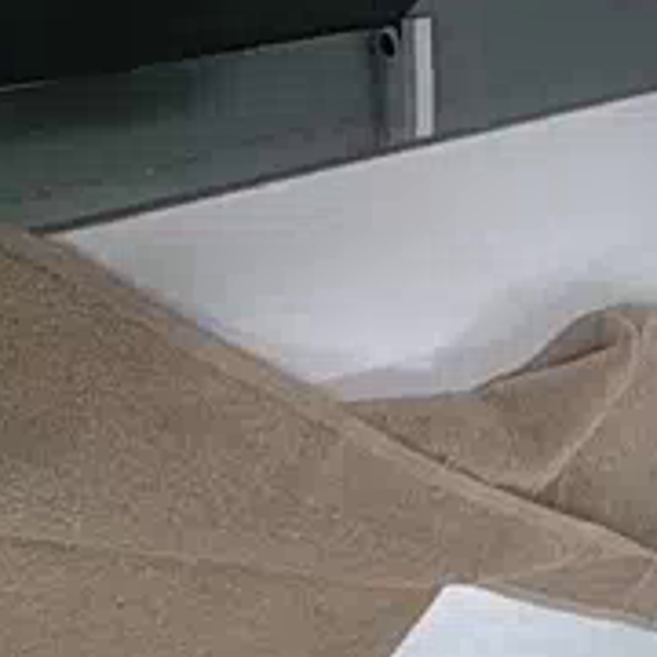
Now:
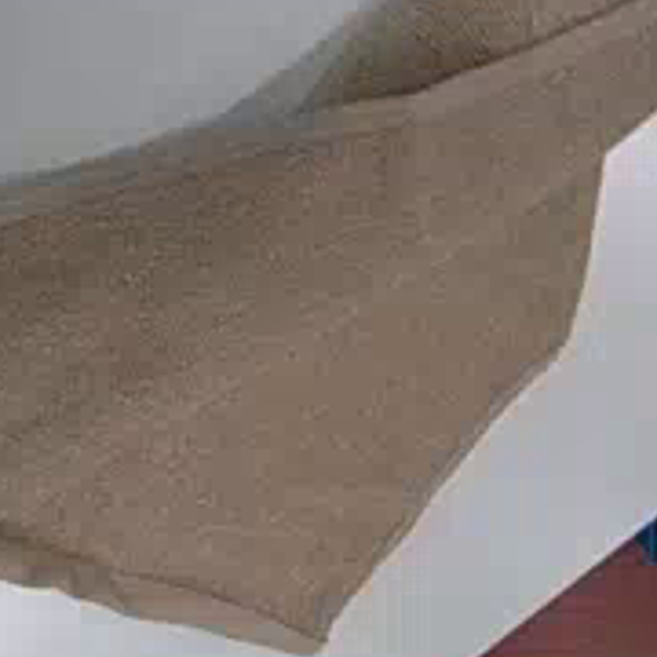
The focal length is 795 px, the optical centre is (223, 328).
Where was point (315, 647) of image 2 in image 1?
out of view
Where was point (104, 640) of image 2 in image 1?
out of view
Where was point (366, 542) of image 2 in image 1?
out of view
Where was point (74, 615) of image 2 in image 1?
out of view
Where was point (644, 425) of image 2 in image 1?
out of view
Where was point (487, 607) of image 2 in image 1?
out of view
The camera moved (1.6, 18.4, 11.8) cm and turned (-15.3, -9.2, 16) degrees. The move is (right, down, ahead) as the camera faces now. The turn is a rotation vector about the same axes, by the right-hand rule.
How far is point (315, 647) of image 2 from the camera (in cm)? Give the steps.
In image 1: out of view, so can't triangulate
Depth ≈ 39.2 cm
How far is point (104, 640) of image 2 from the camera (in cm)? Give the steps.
In image 1: out of view, so can't triangulate
Depth ≈ 34.1 cm
